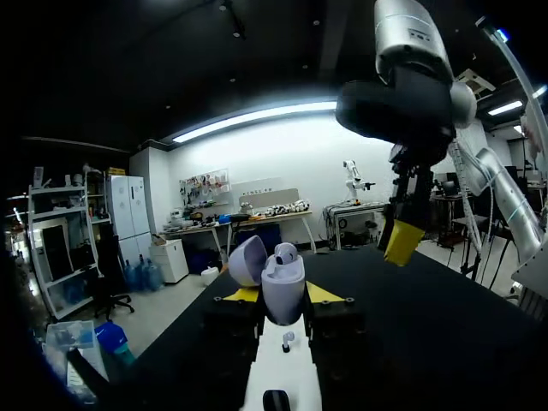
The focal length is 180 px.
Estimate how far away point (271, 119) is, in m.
3.07
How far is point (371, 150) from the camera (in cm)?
291.9
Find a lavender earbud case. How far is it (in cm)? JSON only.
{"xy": [282, 300], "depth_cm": 9.3}
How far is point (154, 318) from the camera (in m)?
1.29
